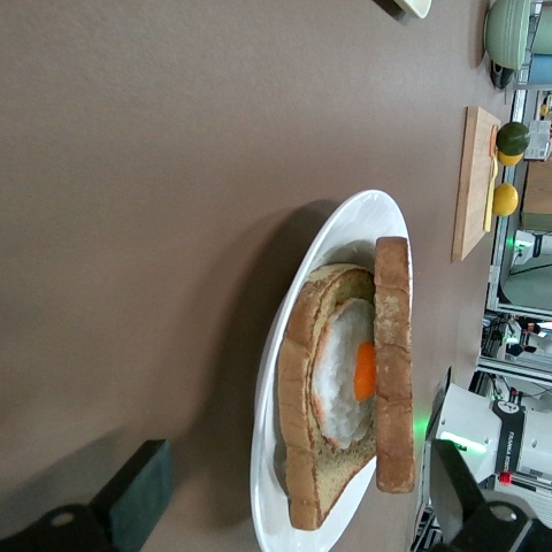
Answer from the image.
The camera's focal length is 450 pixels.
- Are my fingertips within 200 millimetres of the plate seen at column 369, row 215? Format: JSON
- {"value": true}
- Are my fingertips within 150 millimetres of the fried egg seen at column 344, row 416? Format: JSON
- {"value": true}
